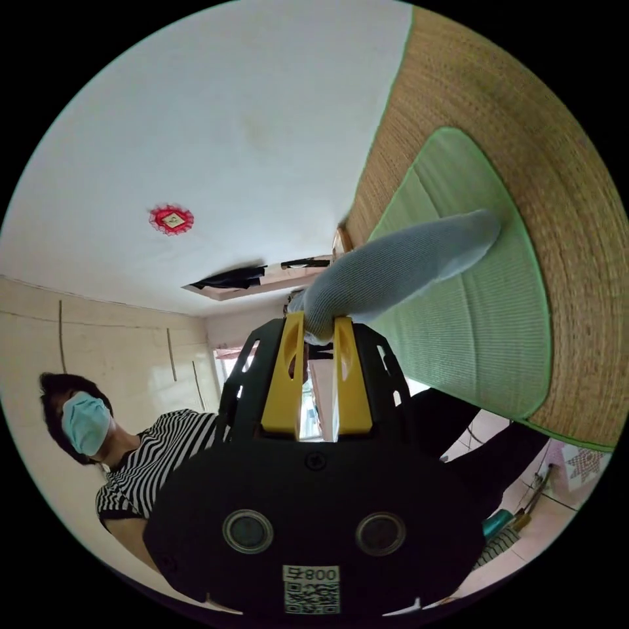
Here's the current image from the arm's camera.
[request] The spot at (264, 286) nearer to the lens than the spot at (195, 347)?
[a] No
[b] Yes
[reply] [b]
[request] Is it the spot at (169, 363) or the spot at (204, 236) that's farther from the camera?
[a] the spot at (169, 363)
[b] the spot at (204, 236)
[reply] [a]
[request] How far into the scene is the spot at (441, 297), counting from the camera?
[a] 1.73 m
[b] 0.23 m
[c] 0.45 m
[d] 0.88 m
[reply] [c]
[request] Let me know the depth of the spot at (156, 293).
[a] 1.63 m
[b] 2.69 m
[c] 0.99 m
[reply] [a]
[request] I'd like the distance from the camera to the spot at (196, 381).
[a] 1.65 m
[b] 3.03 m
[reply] [b]
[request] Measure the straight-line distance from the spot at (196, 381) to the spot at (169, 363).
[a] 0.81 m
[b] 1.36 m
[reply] [a]
